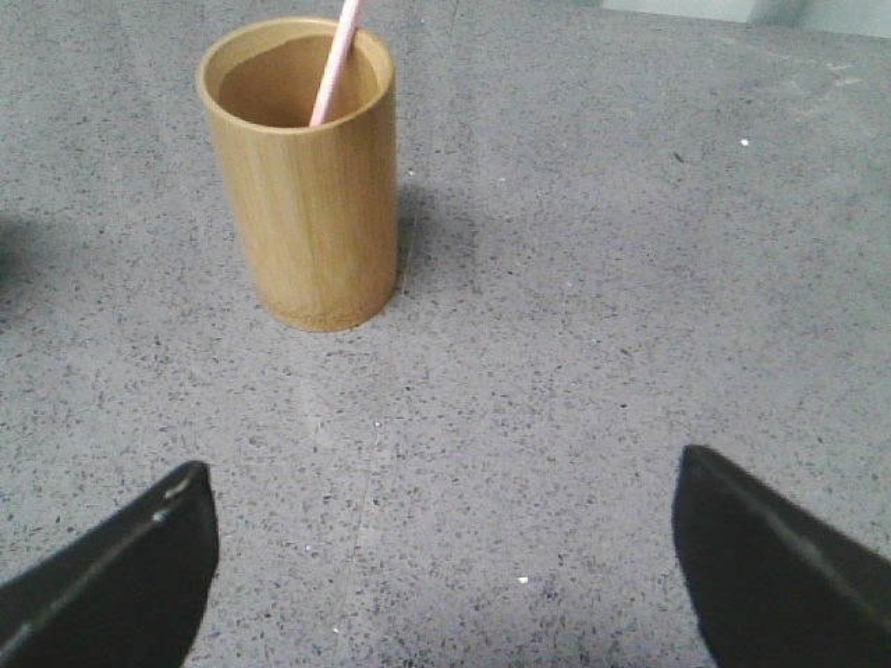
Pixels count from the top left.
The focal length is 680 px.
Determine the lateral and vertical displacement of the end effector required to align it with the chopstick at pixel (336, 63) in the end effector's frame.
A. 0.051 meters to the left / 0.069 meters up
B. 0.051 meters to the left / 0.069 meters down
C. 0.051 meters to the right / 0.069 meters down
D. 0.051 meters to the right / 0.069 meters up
A. 0.051 meters to the left / 0.069 meters up
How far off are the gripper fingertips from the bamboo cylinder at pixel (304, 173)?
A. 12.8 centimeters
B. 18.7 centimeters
B. 18.7 centimeters
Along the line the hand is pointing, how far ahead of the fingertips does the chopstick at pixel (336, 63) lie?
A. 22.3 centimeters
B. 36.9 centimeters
A. 22.3 centimeters
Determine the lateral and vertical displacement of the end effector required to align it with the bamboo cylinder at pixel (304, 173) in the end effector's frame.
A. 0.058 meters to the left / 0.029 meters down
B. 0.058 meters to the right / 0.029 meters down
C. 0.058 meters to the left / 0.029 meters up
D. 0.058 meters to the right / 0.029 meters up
C. 0.058 meters to the left / 0.029 meters up
